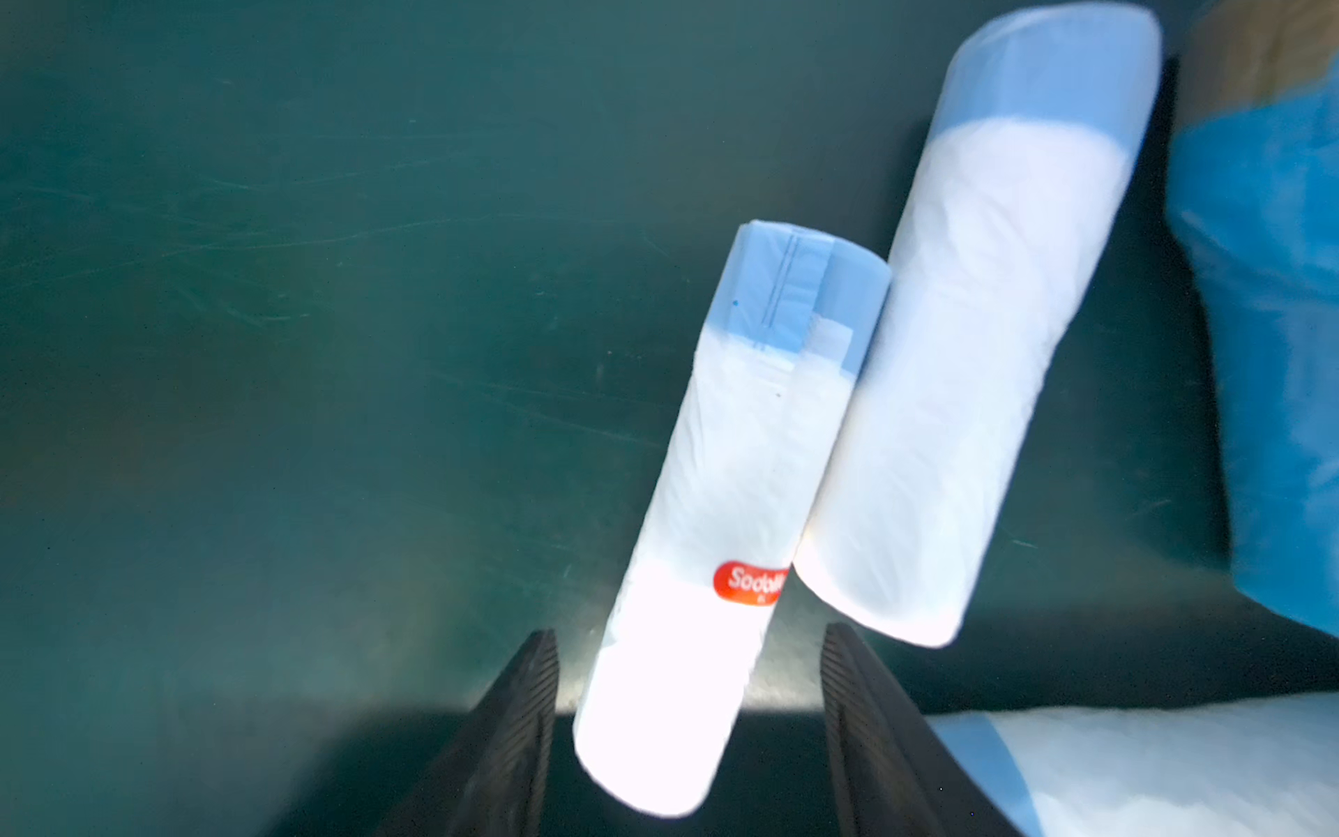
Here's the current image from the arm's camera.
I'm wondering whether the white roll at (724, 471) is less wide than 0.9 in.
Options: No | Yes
No
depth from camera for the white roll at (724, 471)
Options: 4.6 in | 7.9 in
4.6 in
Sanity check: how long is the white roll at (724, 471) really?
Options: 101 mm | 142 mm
142 mm
